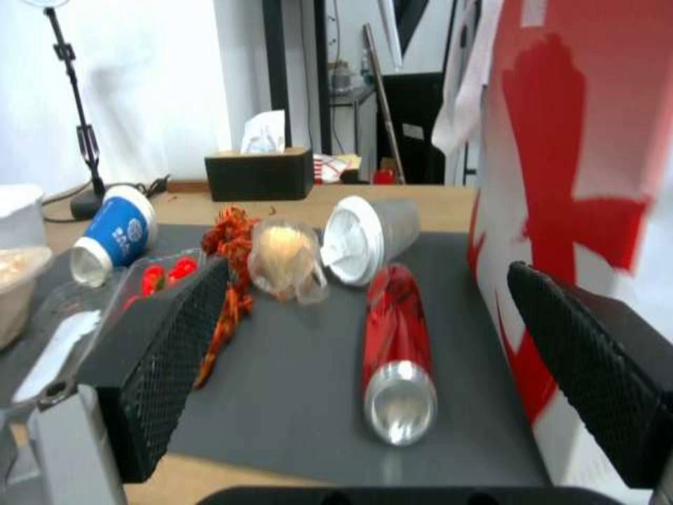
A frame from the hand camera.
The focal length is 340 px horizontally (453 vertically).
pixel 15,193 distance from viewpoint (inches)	23.3
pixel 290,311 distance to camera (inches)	16.9
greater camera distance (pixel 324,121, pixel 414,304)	pixel 324,121
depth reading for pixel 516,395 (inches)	11.8
